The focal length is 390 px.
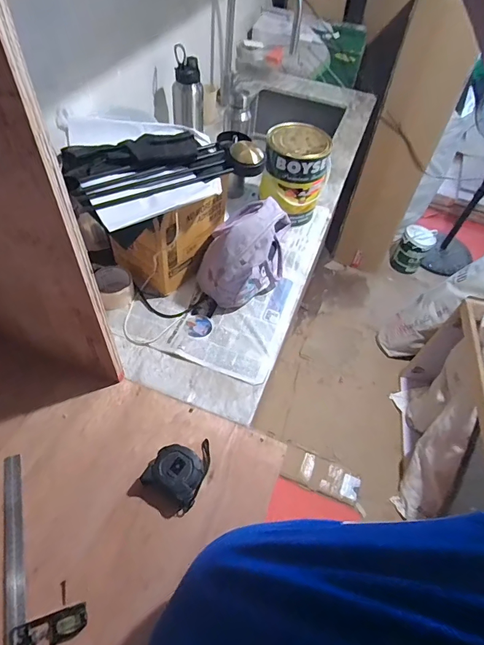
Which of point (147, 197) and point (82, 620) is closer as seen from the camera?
point (82, 620)

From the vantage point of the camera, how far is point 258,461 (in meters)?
0.678

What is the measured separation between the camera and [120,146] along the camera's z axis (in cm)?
76.7

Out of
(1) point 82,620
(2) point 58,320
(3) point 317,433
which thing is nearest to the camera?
(1) point 82,620

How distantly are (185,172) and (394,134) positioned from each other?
1360 mm

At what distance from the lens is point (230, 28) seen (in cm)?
130.0

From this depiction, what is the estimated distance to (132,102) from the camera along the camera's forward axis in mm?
1138

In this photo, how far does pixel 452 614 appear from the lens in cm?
18.6

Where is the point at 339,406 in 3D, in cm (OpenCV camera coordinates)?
(44.6, 39.0, 179.1)

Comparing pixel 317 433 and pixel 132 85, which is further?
pixel 317 433

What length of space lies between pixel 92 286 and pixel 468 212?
8.390 ft

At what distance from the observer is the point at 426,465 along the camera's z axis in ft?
4.607

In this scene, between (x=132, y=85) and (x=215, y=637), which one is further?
(x=132, y=85)

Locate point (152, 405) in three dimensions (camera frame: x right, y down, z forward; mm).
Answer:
(-171, 158, 733)

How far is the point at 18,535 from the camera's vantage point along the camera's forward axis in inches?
22.81

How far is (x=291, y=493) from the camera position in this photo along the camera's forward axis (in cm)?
152.7

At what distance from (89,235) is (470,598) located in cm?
91.5

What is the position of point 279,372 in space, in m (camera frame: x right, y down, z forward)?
(0.175, 0.238, 1.841)

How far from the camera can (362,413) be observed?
1775 millimetres

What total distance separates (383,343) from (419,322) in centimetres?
23.9

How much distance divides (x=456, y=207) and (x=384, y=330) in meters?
1.152

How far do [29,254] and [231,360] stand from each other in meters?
0.430

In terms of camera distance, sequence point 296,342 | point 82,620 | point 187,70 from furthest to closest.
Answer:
1. point 296,342
2. point 187,70
3. point 82,620
